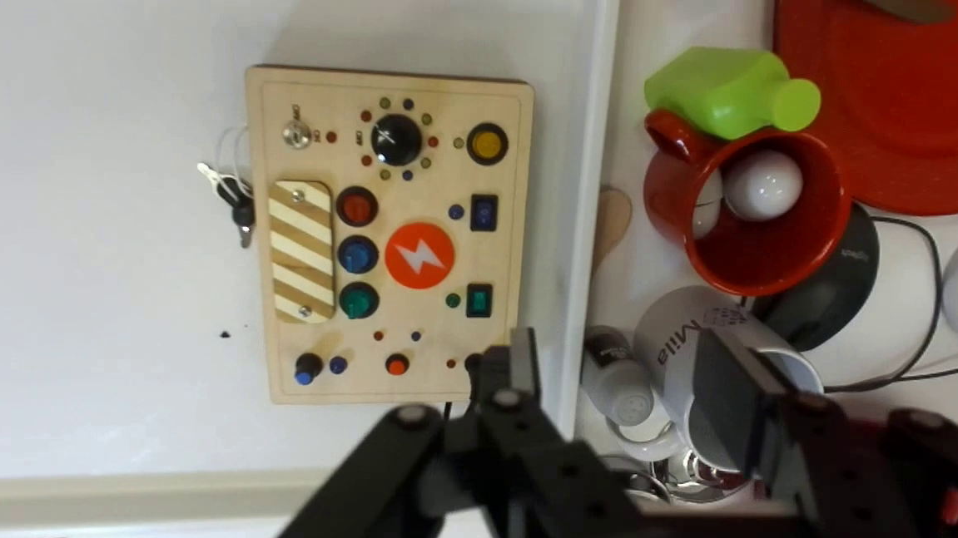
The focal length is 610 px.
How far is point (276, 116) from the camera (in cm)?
31.3
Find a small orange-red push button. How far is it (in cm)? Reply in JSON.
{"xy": [397, 364], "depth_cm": 37.1}
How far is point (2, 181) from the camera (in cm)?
33.2
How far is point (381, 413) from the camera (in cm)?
42.4
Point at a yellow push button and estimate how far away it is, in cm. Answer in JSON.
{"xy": [487, 145], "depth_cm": 33.4}
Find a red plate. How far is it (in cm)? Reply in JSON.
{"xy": [910, 107], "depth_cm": 38.5}
